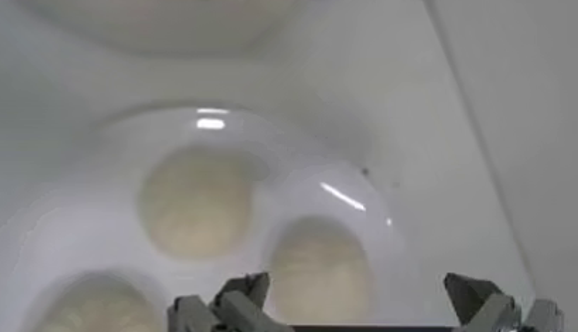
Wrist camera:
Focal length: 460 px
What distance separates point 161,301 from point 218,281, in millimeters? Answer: 40 millimeters
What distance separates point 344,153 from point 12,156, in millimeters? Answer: 248 millimeters
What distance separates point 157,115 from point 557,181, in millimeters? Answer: 354 millimeters
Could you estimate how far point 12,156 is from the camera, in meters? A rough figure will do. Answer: 0.34 meters
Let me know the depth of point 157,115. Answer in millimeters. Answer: 354 millimeters
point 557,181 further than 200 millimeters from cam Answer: yes
